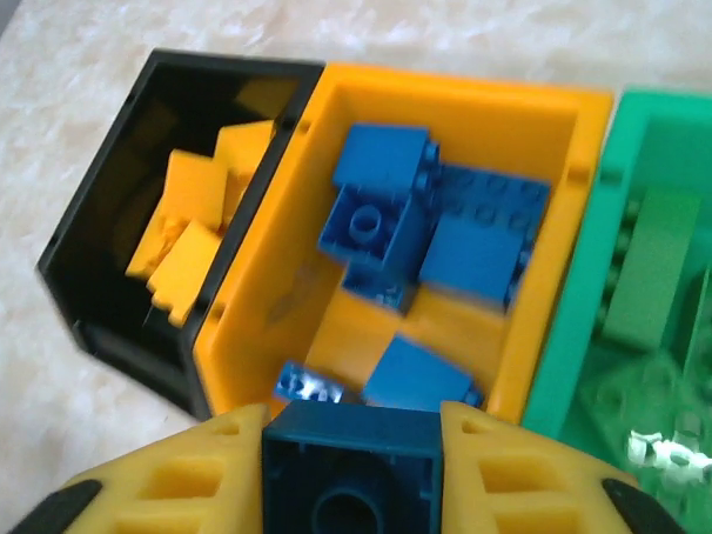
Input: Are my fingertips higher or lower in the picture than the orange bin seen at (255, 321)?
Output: lower
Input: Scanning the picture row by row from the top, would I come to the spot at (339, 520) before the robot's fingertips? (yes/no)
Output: no
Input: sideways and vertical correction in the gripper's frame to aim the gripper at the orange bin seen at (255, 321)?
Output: 36 millimeters to the left / 41 millimeters down
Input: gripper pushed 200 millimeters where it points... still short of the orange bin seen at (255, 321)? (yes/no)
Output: no
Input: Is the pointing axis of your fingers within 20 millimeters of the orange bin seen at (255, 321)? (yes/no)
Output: no
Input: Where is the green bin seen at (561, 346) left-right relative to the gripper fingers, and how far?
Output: 66 millimeters to the right
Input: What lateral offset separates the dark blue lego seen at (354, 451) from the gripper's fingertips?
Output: 2 millimeters to the right
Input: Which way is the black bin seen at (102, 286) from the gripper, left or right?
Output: left
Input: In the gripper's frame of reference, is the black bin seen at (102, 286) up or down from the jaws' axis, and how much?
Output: 61 millimeters down
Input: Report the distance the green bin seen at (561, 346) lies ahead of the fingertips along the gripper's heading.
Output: around 43 millimeters
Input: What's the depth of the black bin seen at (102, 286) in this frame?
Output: around 271 millimeters
